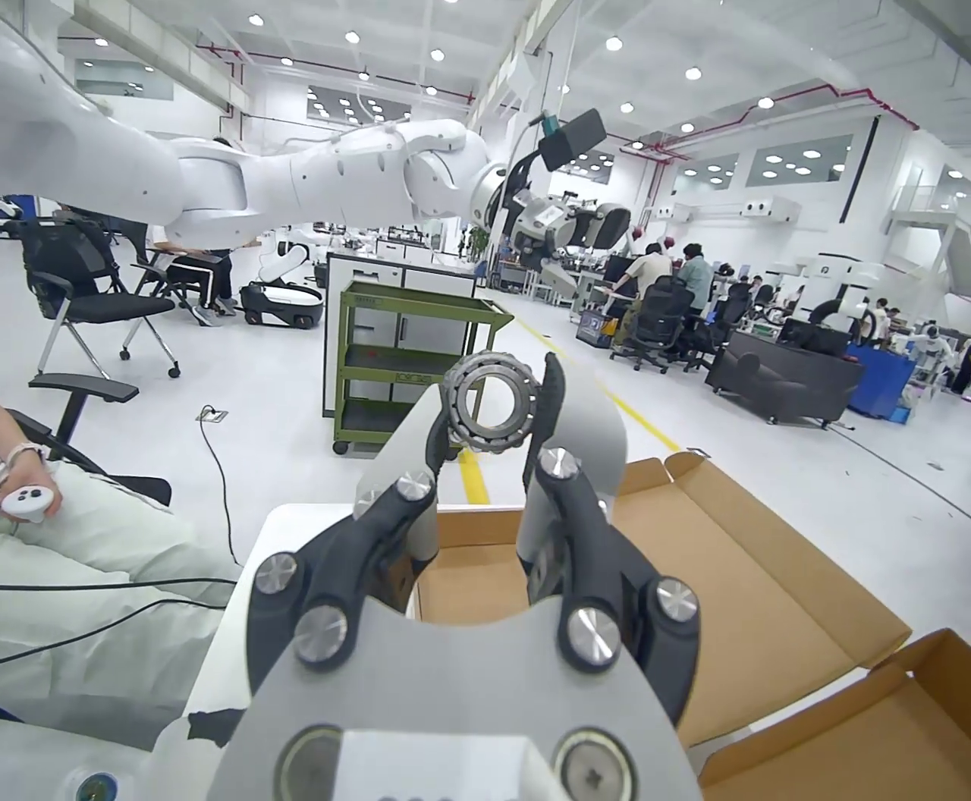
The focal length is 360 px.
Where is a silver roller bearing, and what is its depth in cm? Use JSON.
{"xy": [473, 368], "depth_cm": 12.6}
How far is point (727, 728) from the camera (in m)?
0.29
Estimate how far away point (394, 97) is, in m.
5.72
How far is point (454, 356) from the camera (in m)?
1.83
